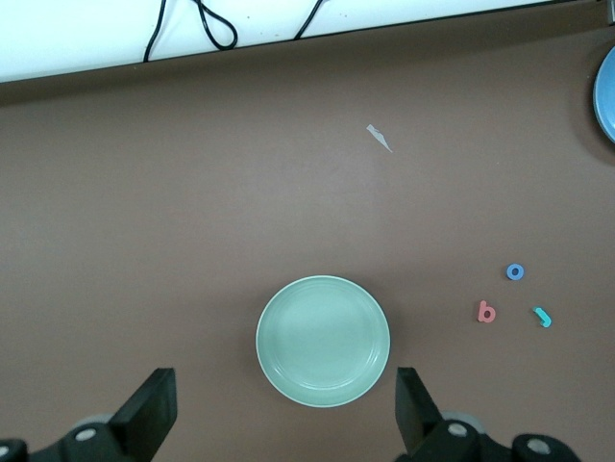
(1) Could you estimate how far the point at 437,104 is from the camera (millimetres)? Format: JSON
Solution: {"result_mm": 561}
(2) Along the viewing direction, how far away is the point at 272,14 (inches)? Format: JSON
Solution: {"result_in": 20.6}
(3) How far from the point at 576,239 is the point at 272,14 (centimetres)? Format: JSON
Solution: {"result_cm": 55.8}
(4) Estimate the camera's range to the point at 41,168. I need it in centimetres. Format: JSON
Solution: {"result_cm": 57.8}
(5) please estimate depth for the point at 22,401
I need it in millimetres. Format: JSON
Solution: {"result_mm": 589}
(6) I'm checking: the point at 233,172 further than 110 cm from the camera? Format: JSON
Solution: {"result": false}
